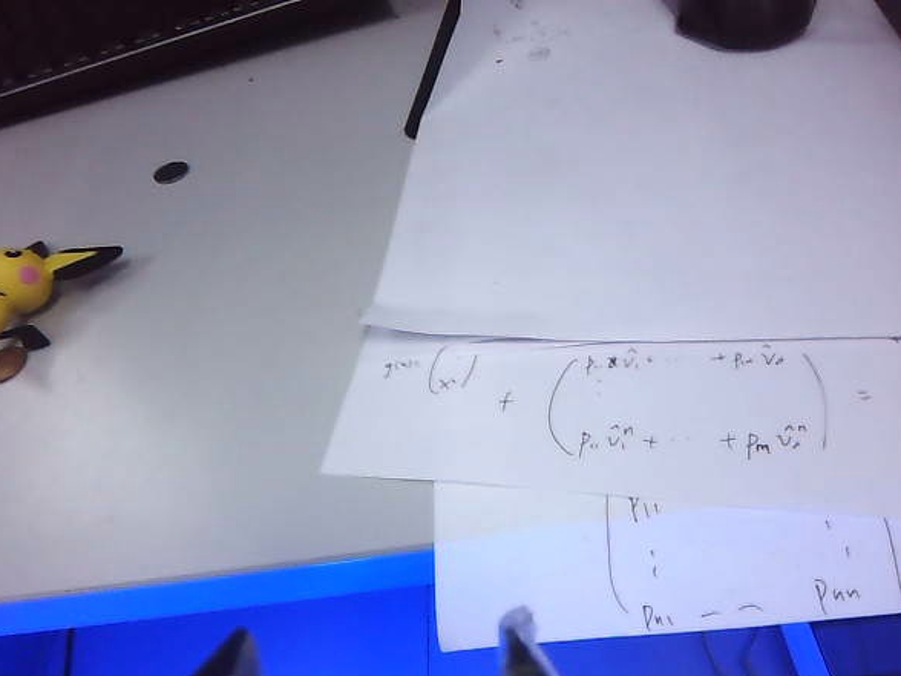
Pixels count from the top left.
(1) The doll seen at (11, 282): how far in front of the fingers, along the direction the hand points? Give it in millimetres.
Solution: ~210 mm
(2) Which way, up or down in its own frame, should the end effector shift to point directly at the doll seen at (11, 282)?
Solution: down
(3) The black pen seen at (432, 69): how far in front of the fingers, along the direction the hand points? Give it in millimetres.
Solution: ~370 mm
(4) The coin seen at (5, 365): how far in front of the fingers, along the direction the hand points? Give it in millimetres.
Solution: ~188 mm
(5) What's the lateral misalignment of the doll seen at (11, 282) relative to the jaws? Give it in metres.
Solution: left 0.180 m
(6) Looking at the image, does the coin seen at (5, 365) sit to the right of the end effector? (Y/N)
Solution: N
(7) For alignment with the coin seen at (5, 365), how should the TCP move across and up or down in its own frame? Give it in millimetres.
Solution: left 180 mm and down 74 mm
